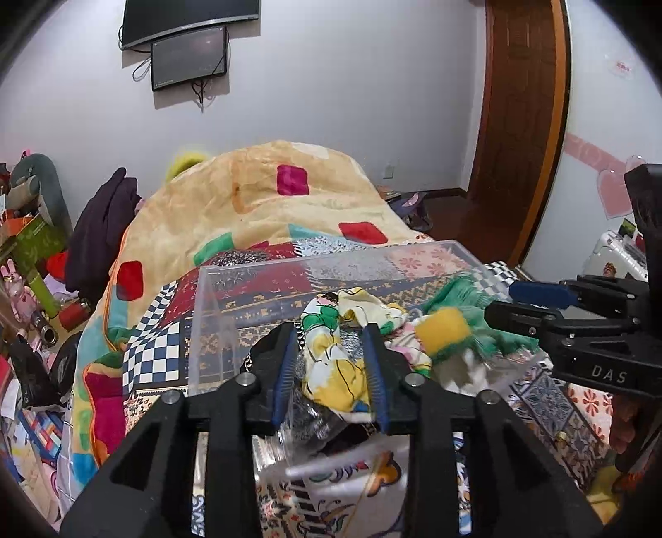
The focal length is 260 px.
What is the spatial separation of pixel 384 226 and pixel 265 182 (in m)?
0.312

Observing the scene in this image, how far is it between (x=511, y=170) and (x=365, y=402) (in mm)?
2136

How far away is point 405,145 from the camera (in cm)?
165.0

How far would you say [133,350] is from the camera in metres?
0.204

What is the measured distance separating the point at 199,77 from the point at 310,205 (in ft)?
3.384

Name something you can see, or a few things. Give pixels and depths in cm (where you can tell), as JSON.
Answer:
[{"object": "floral yellow-green cloth", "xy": [335, 364], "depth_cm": 12.1}, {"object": "brown door", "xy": [521, 124], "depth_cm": 125.8}, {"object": "patchwork quilt", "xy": [137, 360], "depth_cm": 18.9}, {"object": "clear plastic bin", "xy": [290, 273]}]

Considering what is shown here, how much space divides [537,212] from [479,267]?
3.732 ft

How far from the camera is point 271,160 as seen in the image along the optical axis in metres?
0.618

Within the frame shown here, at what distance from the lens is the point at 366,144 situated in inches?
60.43

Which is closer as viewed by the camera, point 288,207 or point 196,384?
point 196,384

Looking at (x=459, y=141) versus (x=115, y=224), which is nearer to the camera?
(x=115, y=224)

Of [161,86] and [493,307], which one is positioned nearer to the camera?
[493,307]

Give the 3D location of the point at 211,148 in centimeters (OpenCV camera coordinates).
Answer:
(-66.0, -65.3, 118.3)

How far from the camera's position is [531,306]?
4.62 inches

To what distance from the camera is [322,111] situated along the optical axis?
129.7 centimetres

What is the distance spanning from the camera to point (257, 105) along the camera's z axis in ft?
3.732

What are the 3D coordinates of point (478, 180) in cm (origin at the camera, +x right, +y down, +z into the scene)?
(130.3, -76.4, 188.1)

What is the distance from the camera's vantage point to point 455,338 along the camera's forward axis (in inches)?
5.52
